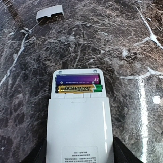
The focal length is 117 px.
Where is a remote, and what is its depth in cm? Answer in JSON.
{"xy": [78, 129], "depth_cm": 8.8}
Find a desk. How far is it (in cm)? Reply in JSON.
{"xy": [141, 51], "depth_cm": 14.3}
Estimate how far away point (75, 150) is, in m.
0.079
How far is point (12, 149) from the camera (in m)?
0.108
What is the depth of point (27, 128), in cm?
11.8
